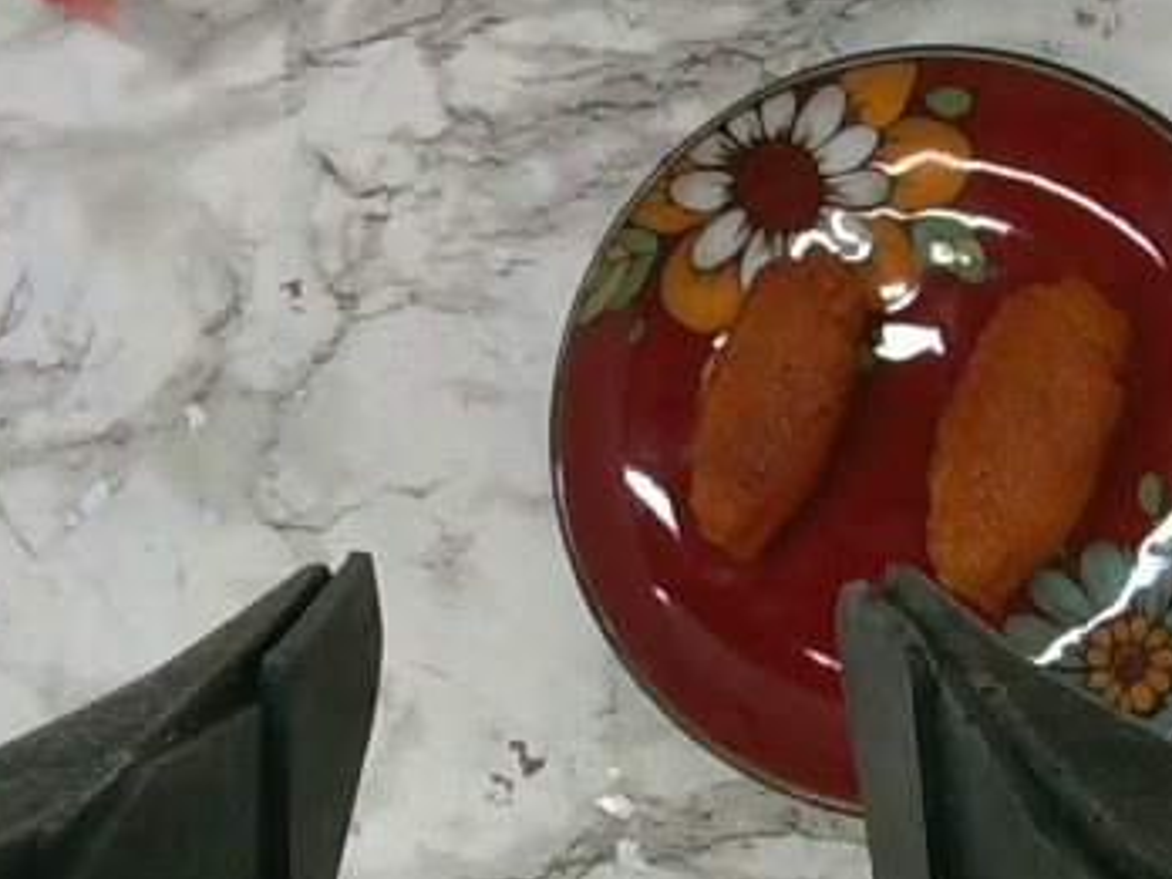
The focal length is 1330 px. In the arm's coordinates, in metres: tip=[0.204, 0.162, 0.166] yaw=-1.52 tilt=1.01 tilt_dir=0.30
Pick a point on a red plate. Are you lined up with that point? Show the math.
Red plate: at (974, 173)
Going straight down, the gripper lands at: (906, 570)
Offset right in the picture ≈ 0.020 m
Offset up in the picture ≈ 0.083 m
Picture right, in the arm's axes = (cos(yaw), sin(yaw)) = (cos(-1.52), sin(-1.52)) = (0.051, -0.999)
Picture up, in the arm's axes = (-sin(yaw), cos(yaw)) = (0.999, 0.051)
Move = offset right * picture right + offset up * picture up = 0.020 * (0.051, -0.999) + 0.083 * (0.999, 0.051) = (0.084, -0.016) m
Goal = tip + move = (0.204, 0.162) + (0.084, -0.016) = (0.288, 0.146) m
Distance to move = sqrt(0.084^2 + (-0.016)^2) = 0.086 m
Lined up (within 0.02 m)? 0.086 >= 0.02, so no
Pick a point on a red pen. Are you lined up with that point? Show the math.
Red pen: at (122, 11)
Going straight down, the gripper lands at: (906, 570)
Offset right in the picture ≈ -0.219 m
Offset up in the picture ≈ 0.162 m
Picture right, in the arm's axes = (cos(yaw), sin(yaw)) = (cos(-1.52), sin(-1.52)) = (0.051, -0.999)
Picture up, in the arm's axes = (-sin(yaw), cos(yaw)) = (0.999, 0.051)
Move = offset right * picture right + offset up * picture up = -0.219 * (0.051, -0.999) + 0.162 * (0.999, 0.051) = (0.151, 0.227) m
Goal = tip + move = (0.204, 0.162) + (0.151, 0.227) = (0.355, 0.389) m
Distance to move = sqrt(0.151^2 + 0.227^2) = 0.273 m
Lined up (within 0.02 m)? 0.273 >= 0.02, so no
